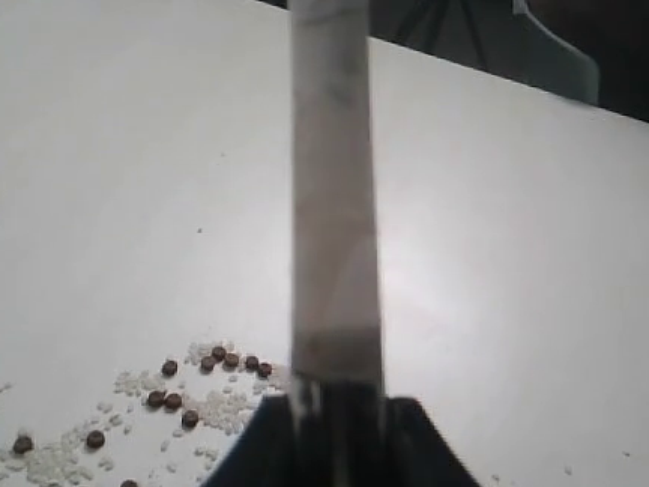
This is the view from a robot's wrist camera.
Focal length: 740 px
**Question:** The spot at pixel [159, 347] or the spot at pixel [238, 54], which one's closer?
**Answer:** The spot at pixel [159, 347]

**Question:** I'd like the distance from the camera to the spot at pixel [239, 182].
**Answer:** 52.1 centimeters

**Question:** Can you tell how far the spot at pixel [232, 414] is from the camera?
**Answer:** 35.0 centimeters

